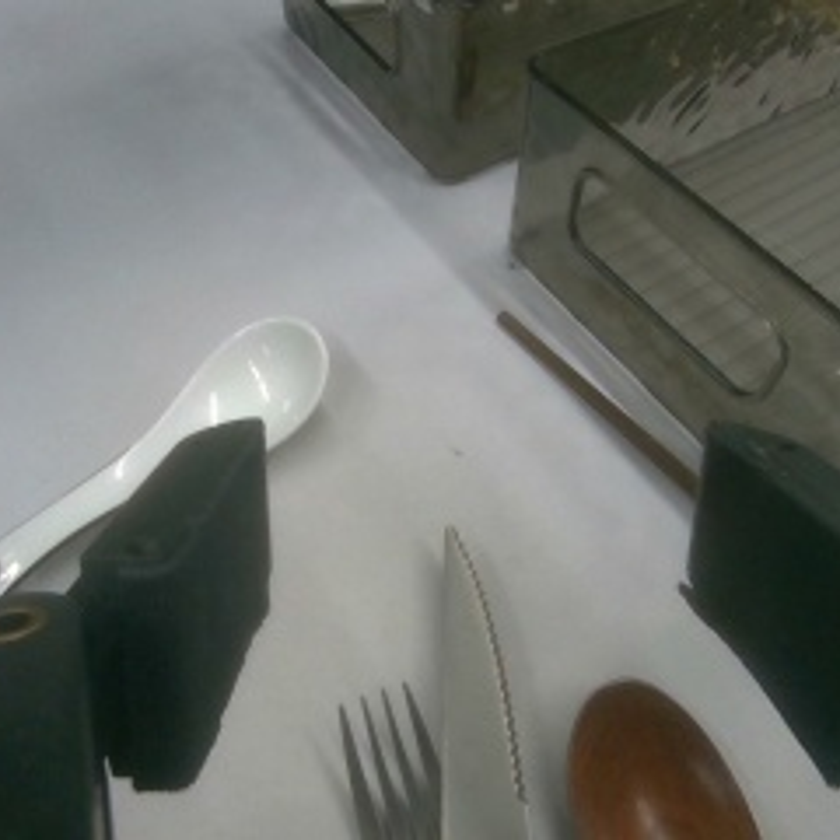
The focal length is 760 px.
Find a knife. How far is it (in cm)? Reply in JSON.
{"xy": [481, 785], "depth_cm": 17.7}
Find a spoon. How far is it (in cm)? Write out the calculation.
Location: (652, 789)
Edges: (568, 759), (719, 759)
Size in pixels = 719 - 568 = 151 px
Actual size ≈ 3.4 cm
Distance from the camera = focal length * actual size / size in pixels = 760 * 3.4 / 151 = 17.1 cm
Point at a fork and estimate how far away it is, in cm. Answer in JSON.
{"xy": [414, 785], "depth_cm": 18.9}
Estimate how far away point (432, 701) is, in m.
0.20
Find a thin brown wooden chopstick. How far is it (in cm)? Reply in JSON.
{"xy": [551, 358], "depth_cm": 26.3}
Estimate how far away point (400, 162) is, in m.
0.32
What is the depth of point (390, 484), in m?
0.24
